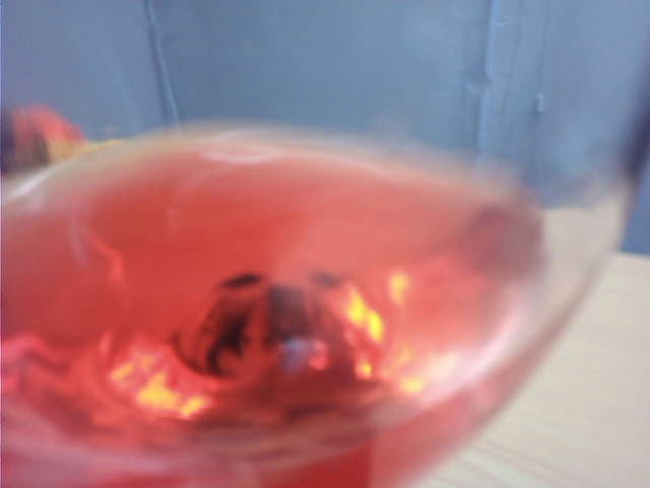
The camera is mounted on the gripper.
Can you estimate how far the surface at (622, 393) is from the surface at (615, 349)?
57 millimeters.
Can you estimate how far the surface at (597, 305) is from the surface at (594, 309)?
8 millimeters.
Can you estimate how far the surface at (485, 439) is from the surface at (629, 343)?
173 millimeters.
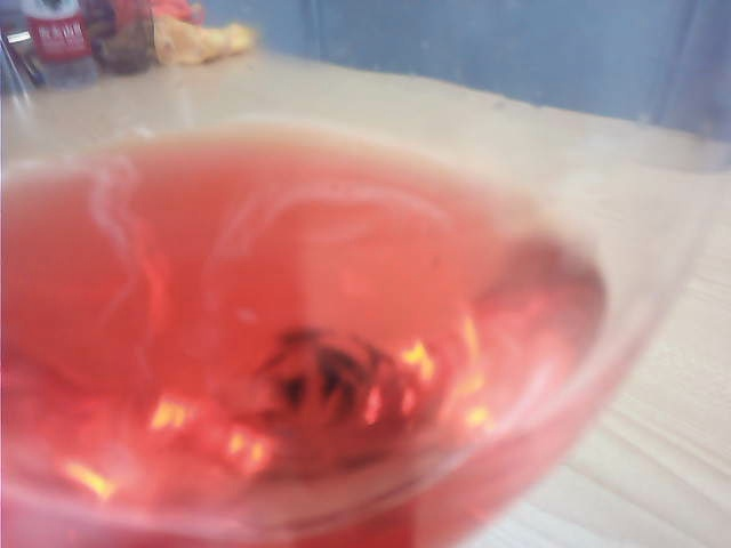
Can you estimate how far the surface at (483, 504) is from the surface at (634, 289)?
163 millimeters.
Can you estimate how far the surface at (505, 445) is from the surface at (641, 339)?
114 millimeters.
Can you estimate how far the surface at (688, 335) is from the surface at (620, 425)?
81 millimeters.
